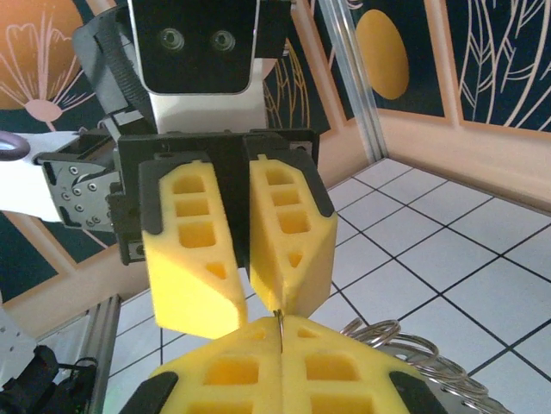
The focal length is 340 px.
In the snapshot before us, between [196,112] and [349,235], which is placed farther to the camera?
[349,235]

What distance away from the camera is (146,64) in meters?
0.130

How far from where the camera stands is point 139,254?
0.542 feet

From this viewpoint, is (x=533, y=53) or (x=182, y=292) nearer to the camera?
(x=182, y=292)

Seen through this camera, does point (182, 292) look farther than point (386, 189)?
No

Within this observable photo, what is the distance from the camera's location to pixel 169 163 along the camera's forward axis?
0.126 meters

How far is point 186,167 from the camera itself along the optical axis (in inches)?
4.93

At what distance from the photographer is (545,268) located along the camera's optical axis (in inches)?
16.15

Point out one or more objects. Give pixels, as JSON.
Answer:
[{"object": "keyring", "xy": [405, 341]}]

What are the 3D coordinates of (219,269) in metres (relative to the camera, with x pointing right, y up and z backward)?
(-0.016, -0.017, -0.097)

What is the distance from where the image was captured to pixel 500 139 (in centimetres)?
51.9

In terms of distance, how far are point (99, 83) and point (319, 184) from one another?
0.169 meters

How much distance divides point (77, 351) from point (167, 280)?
0.718 meters

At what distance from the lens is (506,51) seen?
0.441 m

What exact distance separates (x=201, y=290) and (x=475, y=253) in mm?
485

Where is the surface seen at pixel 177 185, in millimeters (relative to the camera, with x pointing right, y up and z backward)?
(-34, 9, -119)

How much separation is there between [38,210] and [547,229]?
0.580 m

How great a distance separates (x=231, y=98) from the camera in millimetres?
155
